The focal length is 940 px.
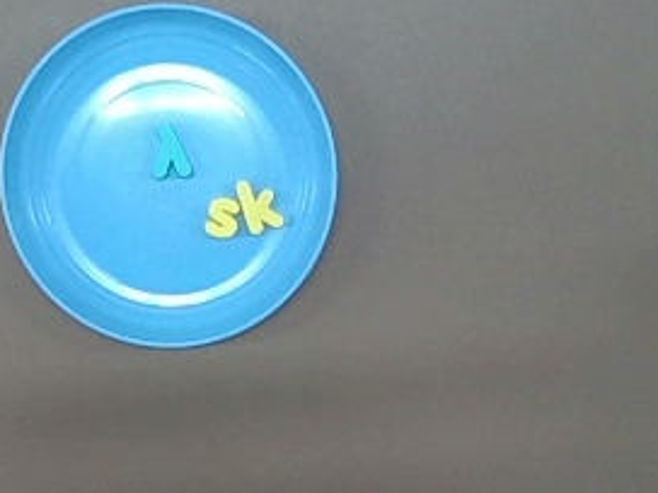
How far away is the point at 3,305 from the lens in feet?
1.849

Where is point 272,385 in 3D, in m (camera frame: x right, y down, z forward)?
(-0.036, 0.088, 0.588)

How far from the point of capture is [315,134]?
56.1cm

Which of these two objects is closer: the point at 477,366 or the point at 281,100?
the point at 281,100

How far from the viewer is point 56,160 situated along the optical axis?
55.4cm

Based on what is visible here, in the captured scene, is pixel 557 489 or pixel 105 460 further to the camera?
pixel 557 489

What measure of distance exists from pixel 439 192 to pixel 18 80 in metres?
0.261

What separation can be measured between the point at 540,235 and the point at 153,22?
0.869ft

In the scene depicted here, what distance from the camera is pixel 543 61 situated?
59.2cm

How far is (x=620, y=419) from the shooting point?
617mm

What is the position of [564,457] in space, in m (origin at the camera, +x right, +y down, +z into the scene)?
(0.152, 0.137, 0.615)

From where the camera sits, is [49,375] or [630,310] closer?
[49,375]

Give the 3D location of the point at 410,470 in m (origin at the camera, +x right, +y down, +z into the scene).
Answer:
(0.052, 0.144, 0.603)

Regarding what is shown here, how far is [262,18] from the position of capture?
0.569 meters

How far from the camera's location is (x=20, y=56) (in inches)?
21.79

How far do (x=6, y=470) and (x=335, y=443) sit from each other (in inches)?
8.38

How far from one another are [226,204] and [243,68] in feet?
0.257

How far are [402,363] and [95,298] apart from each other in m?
0.196

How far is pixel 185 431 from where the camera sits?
0.583 m

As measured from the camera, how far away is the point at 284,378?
1.930 ft

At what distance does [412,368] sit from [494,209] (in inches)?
4.31
